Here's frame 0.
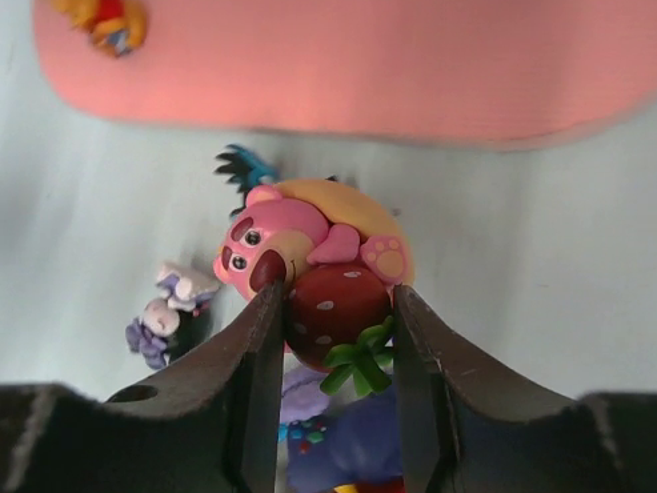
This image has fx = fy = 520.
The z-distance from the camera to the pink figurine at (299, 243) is 15.0 centimeters.
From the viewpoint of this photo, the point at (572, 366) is 21.1 centimeters away.
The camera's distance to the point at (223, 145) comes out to 30.0 centimeters.
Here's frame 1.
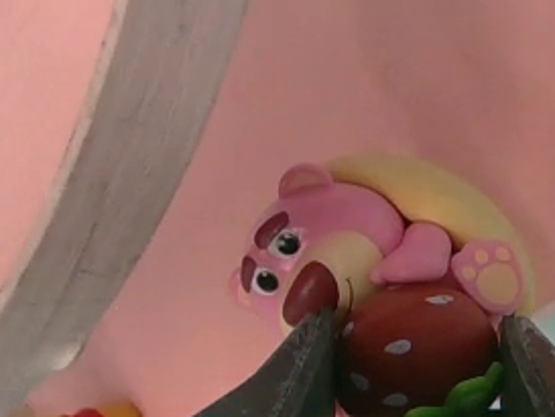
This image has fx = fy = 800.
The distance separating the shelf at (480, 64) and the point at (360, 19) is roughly 5.3 centimeters.
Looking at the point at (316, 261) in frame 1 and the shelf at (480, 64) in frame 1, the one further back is the shelf at (480, 64) in frame 1.
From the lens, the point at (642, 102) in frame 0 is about 18.4 centimeters away.
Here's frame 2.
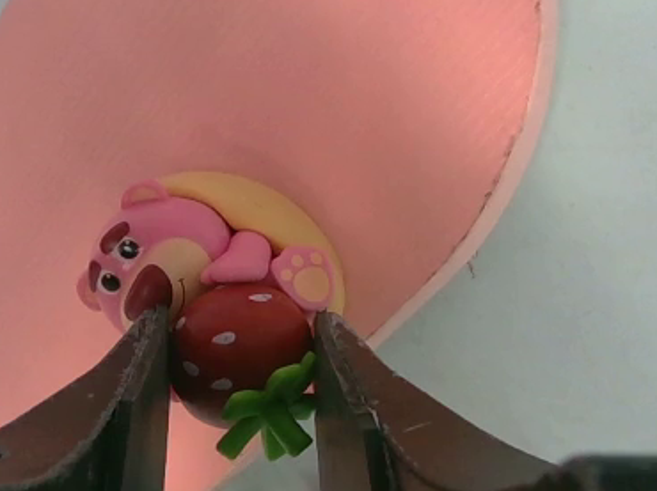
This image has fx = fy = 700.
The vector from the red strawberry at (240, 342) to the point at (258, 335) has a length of 0.4 centimeters.
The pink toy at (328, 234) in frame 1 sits 15.2 centimeters from the camera.
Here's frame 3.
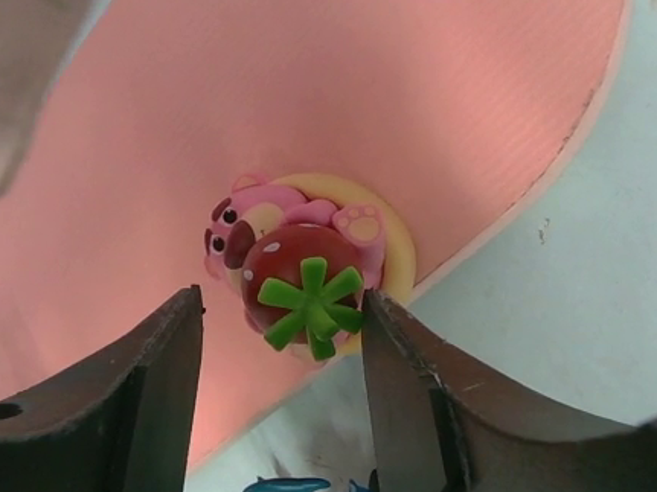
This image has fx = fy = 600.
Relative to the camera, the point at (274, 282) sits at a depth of 14.1 centimeters.
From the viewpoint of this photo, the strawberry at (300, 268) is 14.8 centimeters away.
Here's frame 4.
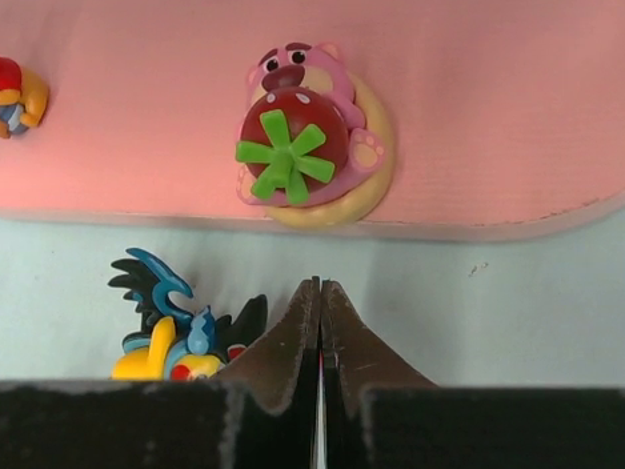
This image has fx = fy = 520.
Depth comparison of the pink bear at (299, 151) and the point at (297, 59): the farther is the point at (297, 59).
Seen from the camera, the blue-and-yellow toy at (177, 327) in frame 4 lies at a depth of 19.2 centimeters.
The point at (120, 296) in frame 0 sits 32.9 centimeters from the camera.
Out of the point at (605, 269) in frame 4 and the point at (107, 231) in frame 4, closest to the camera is the point at (605, 269) in frame 4.
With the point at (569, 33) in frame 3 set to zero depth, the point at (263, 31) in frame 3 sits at 4.7 centimeters.
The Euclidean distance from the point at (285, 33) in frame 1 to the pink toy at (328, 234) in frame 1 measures 16.6 centimeters.
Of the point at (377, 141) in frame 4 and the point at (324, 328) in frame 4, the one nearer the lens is the point at (324, 328) in frame 4.
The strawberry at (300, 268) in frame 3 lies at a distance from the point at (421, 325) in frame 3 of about 3.9 centimeters.
